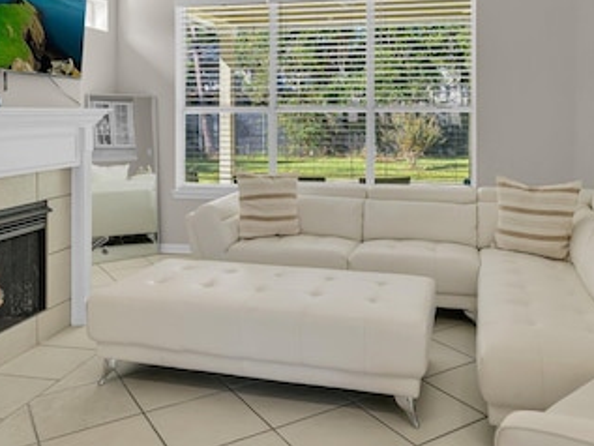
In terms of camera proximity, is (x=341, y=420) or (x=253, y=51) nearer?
(x=341, y=420)

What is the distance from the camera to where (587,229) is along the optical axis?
345cm

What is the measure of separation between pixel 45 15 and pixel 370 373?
2.51 meters

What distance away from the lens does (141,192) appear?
5.66m

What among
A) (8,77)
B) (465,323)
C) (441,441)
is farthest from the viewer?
(465,323)

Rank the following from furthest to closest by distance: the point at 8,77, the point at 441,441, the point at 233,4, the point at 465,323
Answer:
the point at 233,4 > the point at 465,323 > the point at 8,77 > the point at 441,441

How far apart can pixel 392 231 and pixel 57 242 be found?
2168 millimetres

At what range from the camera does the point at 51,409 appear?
276cm

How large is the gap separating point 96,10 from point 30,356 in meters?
3.31

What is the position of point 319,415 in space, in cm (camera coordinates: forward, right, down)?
(270, 10, 81)

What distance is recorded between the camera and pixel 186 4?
5.55m

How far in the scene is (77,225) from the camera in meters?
3.80

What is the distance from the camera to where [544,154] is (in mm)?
5024

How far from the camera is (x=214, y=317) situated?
2744mm

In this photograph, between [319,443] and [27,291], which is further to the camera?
[27,291]

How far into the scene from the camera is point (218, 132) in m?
5.72

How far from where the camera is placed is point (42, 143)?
11.1 feet

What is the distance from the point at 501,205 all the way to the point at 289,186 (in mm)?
1430

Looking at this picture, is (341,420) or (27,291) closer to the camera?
(341,420)

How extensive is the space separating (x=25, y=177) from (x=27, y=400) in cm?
117

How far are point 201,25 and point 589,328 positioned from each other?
4351 millimetres

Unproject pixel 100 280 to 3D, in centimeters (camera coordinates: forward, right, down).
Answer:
(486, -151, 43)

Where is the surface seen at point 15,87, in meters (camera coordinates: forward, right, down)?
(3.34, -1.51, -0.74)
